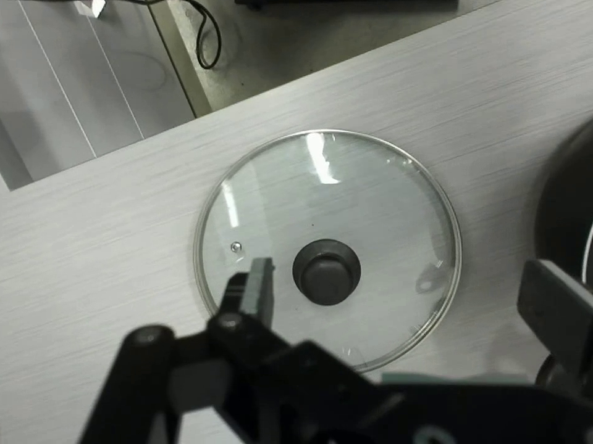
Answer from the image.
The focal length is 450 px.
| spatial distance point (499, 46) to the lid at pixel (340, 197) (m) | 0.185 |
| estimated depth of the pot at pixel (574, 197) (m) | 0.316 |
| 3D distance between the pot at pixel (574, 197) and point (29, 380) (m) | 0.561 |
